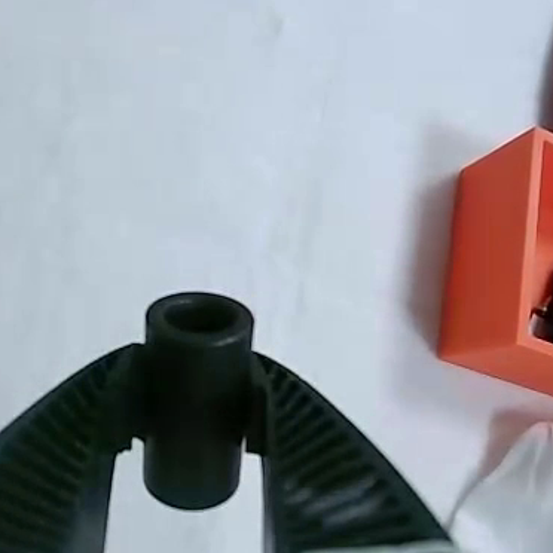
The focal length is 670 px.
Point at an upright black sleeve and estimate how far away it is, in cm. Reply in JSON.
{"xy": [195, 415], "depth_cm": 12.2}
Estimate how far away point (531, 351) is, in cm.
26.8
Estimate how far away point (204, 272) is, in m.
0.283
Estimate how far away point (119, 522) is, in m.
0.247
